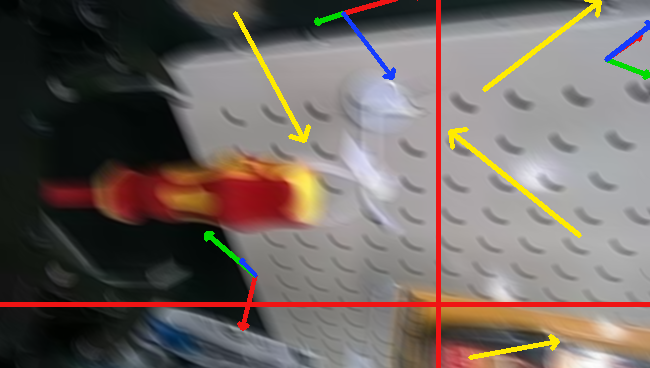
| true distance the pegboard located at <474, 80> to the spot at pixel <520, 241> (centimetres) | 13.3 |
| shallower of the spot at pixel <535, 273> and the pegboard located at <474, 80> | pegboard located at <474, 80> |
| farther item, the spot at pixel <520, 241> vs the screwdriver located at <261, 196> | spot at pixel <520, 241> |
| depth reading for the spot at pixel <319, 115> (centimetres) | 21.3 |
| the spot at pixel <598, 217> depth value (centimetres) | 22.1 |
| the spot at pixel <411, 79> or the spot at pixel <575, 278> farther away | spot at pixel <575, 278> |
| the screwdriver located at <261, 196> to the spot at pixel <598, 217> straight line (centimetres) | 22.8 |
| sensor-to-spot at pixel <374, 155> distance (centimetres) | 22.2 |
